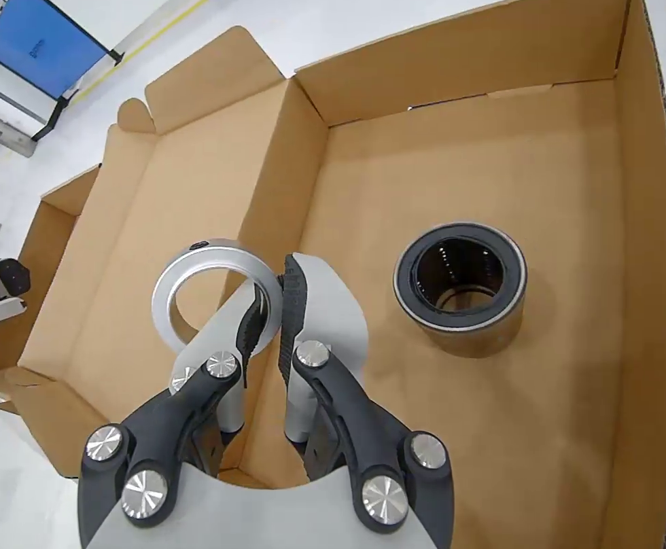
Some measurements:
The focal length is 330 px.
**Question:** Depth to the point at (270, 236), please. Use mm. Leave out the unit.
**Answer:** 252

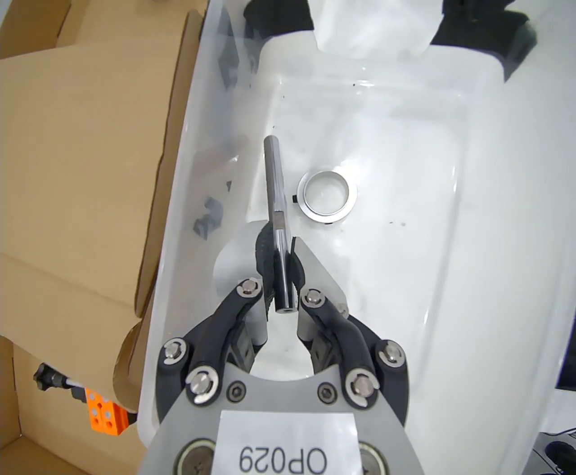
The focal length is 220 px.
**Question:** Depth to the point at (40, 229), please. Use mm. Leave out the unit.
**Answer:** 182

